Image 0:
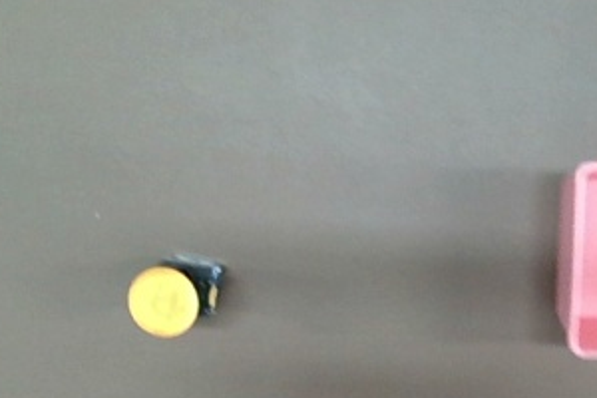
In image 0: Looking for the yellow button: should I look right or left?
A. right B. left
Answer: B
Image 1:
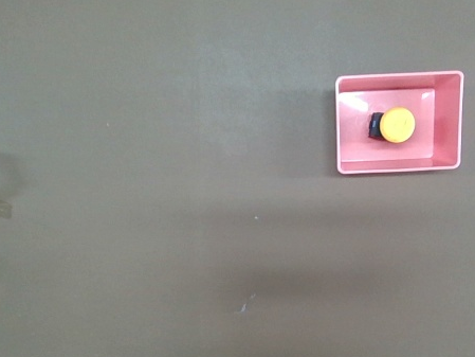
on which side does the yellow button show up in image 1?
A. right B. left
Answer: A
